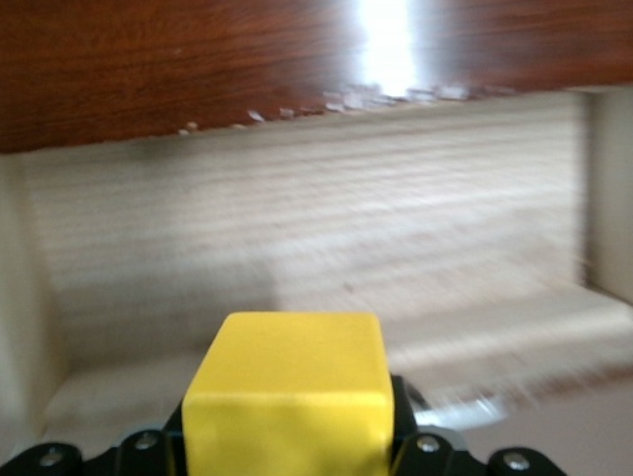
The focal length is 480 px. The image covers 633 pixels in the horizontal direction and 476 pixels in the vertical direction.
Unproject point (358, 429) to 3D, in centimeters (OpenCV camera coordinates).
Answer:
(1.0, 4.6, 11.7)

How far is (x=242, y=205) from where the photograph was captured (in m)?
0.250

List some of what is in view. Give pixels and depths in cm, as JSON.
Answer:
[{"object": "cube", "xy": [289, 417], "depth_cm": 11.7}]

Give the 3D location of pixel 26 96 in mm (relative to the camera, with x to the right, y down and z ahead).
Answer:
(-91, -44, 153)

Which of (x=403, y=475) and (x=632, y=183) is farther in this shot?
(x=632, y=183)

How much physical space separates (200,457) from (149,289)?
149mm

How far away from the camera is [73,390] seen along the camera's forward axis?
0.239 metres

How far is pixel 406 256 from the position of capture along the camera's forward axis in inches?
10.51

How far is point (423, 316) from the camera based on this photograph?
27.2 centimetres

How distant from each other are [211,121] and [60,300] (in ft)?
0.488

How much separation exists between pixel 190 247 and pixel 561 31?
19.2 centimetres

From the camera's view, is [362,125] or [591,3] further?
[362,125]

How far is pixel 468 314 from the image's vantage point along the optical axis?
26.7cm

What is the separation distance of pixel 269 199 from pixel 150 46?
0.109 metres

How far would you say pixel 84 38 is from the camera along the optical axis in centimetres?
15.1

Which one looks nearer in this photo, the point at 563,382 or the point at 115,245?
the point at 563,382

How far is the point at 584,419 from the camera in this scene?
0.320m

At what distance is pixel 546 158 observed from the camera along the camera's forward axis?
265mm
